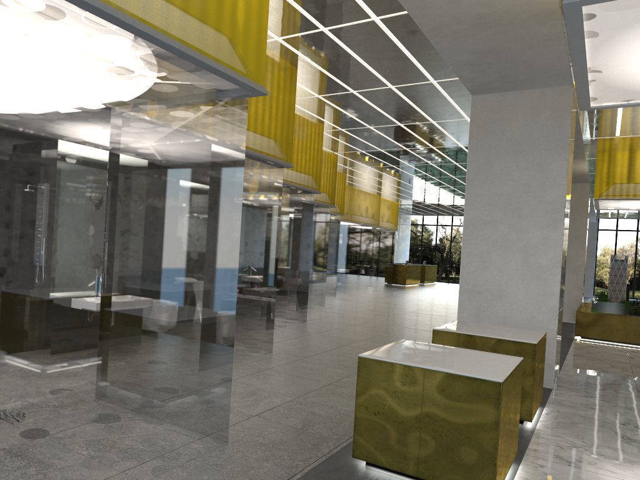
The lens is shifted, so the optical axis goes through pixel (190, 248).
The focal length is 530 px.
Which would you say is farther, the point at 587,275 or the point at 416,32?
the point at 587,275

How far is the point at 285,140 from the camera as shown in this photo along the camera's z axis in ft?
35.3

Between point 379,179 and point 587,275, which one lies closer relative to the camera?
point 379,179

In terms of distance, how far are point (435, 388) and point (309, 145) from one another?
1103 centimetres

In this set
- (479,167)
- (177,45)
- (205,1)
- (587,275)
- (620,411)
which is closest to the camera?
(177,45)

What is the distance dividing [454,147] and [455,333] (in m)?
12.3

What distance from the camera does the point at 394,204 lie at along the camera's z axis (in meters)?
37.2

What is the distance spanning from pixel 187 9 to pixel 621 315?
16846 millimetres

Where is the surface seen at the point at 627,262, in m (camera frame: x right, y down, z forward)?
(13.95, 0.45, 17.04)

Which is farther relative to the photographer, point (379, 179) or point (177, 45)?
point (379, 179)

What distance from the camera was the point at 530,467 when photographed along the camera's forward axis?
5723 millimetres

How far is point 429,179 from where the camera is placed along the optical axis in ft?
83.6

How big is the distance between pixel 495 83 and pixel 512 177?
1.74 metres

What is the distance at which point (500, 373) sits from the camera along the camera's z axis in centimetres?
495

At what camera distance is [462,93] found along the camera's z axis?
11966 millimetres

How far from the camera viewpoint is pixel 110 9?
399 cm

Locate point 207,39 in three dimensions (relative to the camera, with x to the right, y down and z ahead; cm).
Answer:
(16, -195, 500)

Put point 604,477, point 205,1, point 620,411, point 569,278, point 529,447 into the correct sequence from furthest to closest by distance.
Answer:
point 569,278
point 620,411
point 529,447
point 604,477
point 205,1

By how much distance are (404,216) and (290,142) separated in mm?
39550

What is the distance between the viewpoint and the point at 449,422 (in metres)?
4.90

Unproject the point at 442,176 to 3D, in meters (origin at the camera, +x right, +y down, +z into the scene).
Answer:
(11.55, -3.28, 24.44)

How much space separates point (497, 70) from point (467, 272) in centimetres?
371

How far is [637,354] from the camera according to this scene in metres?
13.8
